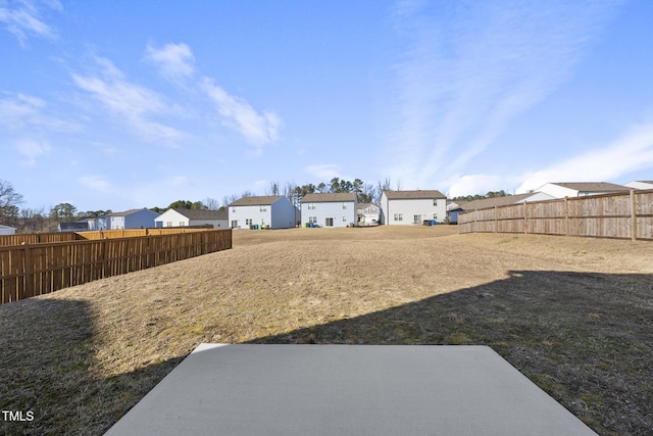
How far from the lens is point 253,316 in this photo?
442 cm

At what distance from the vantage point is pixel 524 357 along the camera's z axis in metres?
2.97

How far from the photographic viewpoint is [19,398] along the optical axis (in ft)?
7.84

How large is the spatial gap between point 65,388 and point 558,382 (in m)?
4.25

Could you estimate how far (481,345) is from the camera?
10.7ft

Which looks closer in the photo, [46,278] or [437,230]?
[46,278]

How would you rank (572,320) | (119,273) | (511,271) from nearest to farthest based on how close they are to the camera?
(572,320), (511,271), (119,273)

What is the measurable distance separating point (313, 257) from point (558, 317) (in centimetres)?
741

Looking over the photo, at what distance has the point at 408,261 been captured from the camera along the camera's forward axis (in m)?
9.17

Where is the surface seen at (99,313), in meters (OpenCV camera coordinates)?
(-3.60, 1.52, 4.62)

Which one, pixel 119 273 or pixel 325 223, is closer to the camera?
pixel 119 273

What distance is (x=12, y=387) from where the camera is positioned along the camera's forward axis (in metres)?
2.55

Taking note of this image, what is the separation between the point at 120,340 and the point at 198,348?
113 centimetres

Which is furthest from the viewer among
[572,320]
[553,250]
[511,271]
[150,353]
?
[553,250]

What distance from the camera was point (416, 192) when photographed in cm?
4966

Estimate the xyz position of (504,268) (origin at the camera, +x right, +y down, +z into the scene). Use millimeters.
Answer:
(4889, 1373, 8008)

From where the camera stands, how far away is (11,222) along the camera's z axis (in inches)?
2047

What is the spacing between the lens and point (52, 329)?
13.1 feet

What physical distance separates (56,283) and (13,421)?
6431 mm

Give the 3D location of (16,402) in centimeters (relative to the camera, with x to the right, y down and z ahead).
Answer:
(-248, 148, 234)

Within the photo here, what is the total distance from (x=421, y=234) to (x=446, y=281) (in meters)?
21.7

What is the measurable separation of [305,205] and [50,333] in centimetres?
4654

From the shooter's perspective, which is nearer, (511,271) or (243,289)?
(243,289)
